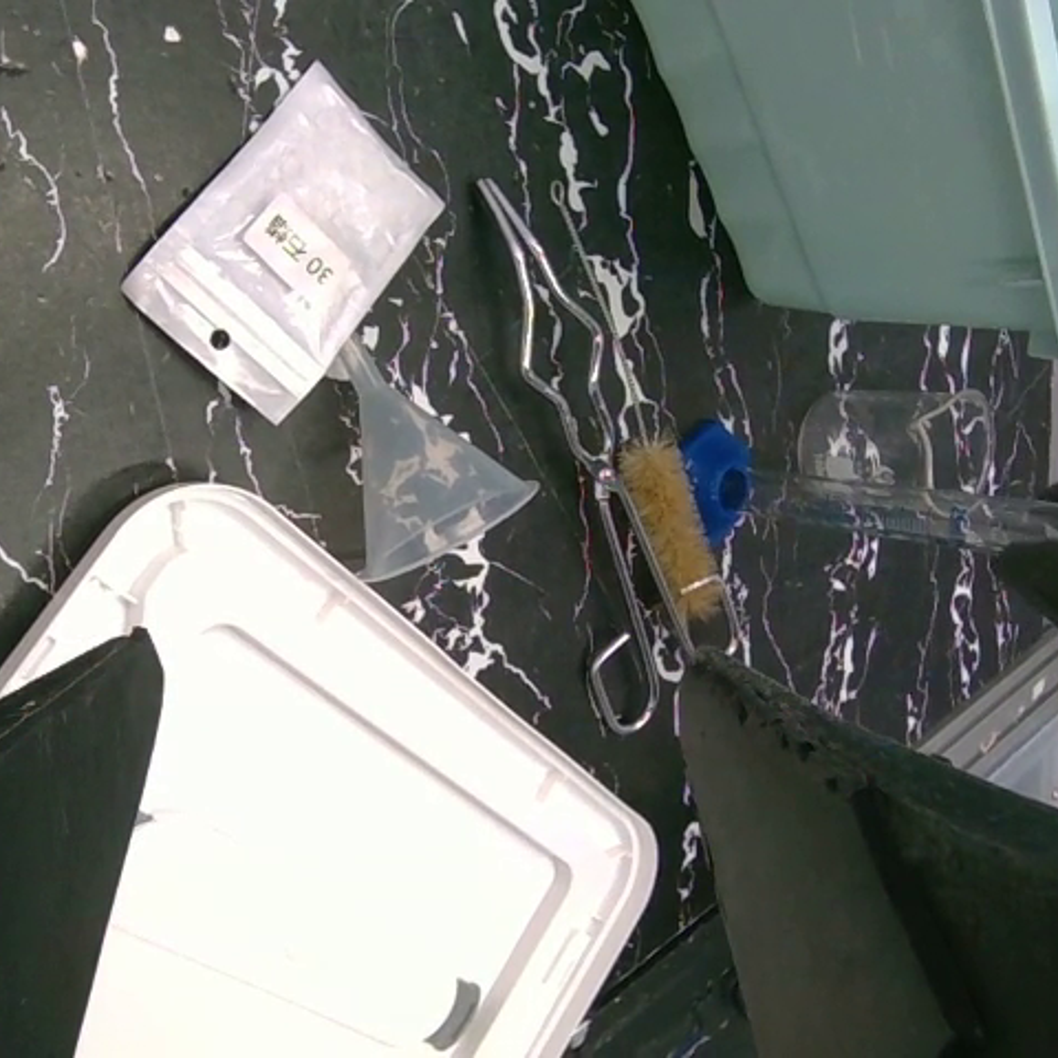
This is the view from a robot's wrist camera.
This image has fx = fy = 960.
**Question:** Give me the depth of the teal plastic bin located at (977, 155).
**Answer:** Its depth is about 29.3 centimeters.

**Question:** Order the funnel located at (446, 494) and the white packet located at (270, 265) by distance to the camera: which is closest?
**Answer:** It's the white packet.

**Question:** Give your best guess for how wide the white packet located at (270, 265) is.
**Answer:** Something like 5.7 centimeters.

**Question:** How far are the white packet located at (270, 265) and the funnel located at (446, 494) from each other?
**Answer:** 10.0 centimeters or so.

